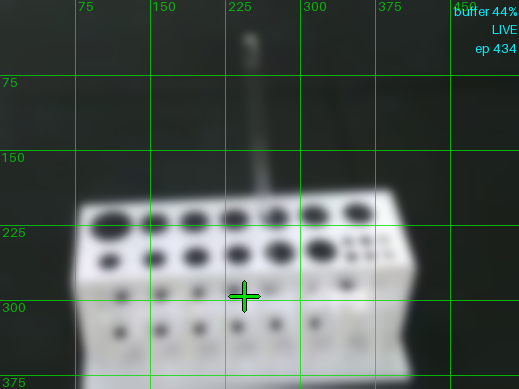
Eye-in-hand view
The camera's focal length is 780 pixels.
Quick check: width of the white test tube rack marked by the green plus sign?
13.1 centimeters

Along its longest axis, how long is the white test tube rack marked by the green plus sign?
22.8 centimeters

